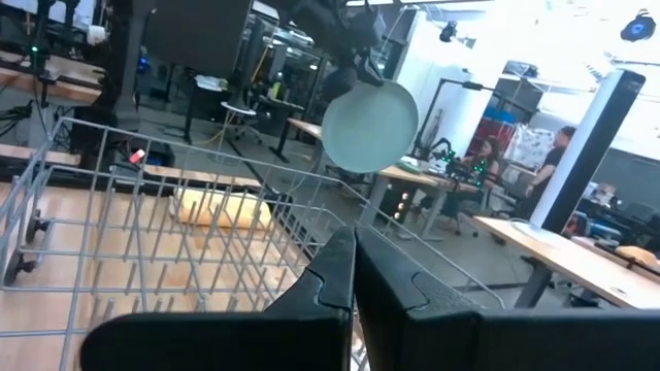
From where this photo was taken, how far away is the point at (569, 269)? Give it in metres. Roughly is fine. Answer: Roughly 1.4 m.
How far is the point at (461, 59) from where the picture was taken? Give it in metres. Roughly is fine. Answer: Roughly 5.0 m.
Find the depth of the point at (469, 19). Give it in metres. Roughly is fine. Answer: Roughly 4.9 m.
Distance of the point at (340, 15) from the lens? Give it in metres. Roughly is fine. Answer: Roughly 0.5 m.
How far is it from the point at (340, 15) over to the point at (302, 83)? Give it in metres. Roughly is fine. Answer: Roughly 4.3 m.
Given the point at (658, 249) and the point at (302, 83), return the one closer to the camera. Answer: The point at (658, 249).
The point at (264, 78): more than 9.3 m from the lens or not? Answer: No.
